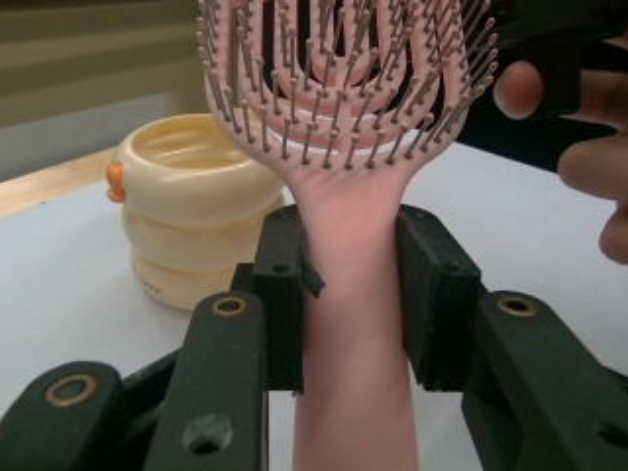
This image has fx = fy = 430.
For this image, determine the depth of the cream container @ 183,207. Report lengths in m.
The camera is 0.22 m from the cream container @ 183,207.
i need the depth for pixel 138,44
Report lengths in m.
Pixel 138,44 sits about 1.46 m away.
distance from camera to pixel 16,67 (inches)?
That's 49 in.
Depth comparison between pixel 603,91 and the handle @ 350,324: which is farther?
Pixel 603,91, it's more distant.
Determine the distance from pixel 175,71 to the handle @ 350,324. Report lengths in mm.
Roughly 1731 mm.
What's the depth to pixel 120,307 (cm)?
Maybe 27 cm.
